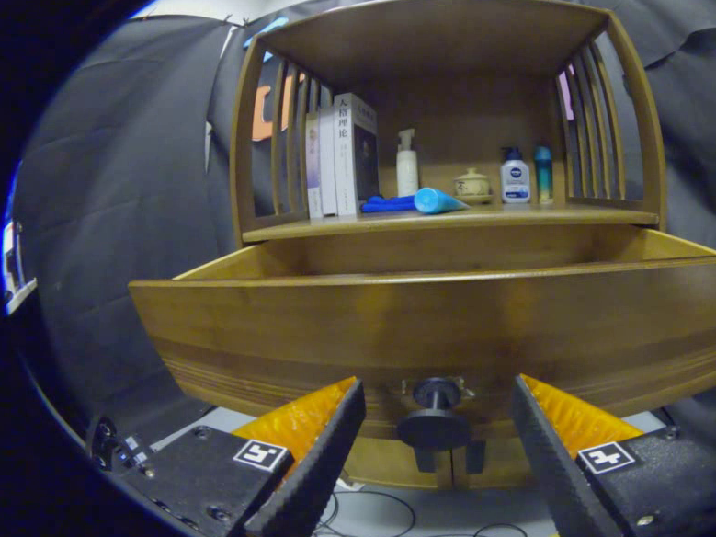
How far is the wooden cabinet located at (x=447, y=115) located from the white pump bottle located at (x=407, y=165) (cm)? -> 17.1 cm.
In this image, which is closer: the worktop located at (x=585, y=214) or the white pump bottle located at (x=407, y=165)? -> The worktop.
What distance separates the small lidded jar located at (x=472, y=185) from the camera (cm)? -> 50.9 cm.
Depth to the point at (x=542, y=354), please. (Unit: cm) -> 12.0 cm.
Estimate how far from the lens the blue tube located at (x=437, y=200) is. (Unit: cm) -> 31.1 cm.
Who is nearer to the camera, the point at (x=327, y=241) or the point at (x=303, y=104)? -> The point at (x=327, y=241).
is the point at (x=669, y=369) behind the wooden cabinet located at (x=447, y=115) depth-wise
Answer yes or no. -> No.
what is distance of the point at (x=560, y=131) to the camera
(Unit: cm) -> 46.5 cm.
